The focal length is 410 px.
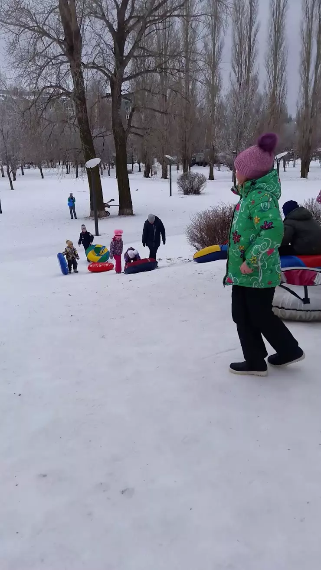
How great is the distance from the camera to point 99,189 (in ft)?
61.9

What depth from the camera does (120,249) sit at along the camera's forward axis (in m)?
9.74

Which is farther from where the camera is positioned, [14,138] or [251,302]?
[14,138]

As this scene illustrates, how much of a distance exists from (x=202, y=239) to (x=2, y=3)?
1182 centimetres

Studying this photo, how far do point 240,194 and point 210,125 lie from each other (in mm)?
37876

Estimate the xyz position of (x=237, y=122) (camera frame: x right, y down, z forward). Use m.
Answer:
(5.73, -12.18, 30.89)

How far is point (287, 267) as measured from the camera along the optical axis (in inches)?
167

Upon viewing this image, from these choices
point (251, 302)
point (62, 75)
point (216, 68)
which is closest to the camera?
point (251, 302)

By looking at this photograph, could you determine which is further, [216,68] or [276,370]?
[216,68]

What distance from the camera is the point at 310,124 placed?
3719cm

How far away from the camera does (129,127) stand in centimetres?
1856

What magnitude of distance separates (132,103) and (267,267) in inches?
696

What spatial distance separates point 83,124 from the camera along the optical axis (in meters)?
17.6

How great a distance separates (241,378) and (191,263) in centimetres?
550

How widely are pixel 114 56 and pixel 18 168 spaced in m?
58.7

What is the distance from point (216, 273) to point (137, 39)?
13.6 metres

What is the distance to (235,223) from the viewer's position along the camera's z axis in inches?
113

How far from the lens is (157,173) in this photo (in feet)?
168

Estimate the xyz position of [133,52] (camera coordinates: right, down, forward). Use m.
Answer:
(-1.08, -9.41, 16.70)

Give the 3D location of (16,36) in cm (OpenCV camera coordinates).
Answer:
(-528, -913, 1516)

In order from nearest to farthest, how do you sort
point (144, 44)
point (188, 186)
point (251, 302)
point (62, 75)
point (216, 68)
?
point (251, 302) → point (62, 75) → point (144, 44) → point (188, 186) → point (216, 68)

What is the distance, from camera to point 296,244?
458cm

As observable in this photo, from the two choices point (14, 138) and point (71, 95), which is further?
point (14, 138)
